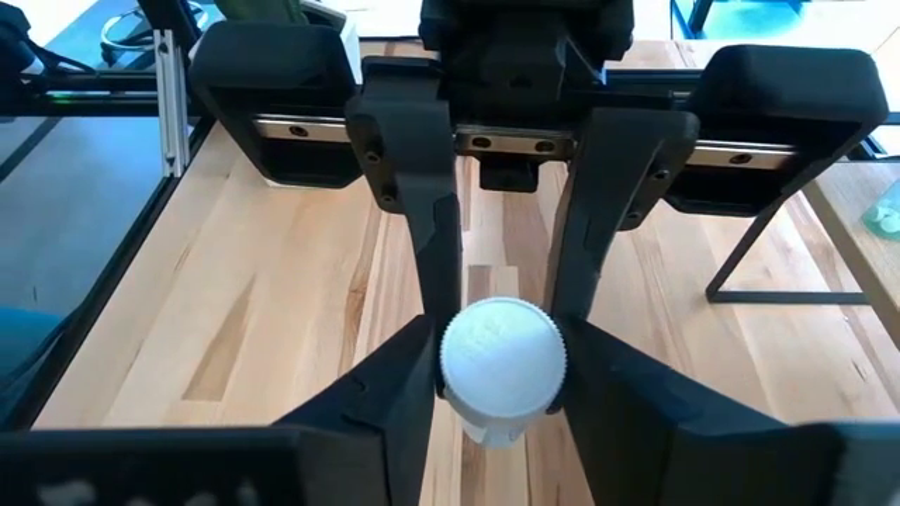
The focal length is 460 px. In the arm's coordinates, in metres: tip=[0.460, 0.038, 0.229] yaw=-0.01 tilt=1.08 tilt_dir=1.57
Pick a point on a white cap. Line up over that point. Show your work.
White cap: pixel (501, 345)
Where the gripper would land: (503, 331)
Offset right in the image ≈ -0.001 m
Offset up in the image ≈ -0.006 m
Image right, in the arm's axes = (cos(yaw), sin(yaw)) = (cos(-0.01), sin(-0.01)) = (1.000, -0.010)
Image up, in the arm's axes = (-sin(yaw), cos(yaw)) = (0.010, 1.000)
Move = offset right × image right + offset up × image up = -0.001 × (1.000, -0.010) + (-0.006) × (0.010, 1.000) = (-0.001, -0.006) m
Goal = tip + move = (0.460, 0.038) + (-0.001, -0.006) = (0.459, 0.032) m
Distance to move = √((-0.001)² + (-0.006)²) = 0.006 m
Lined up to begin with (within 0.02 m)? 0.006 < 0.02, so yes
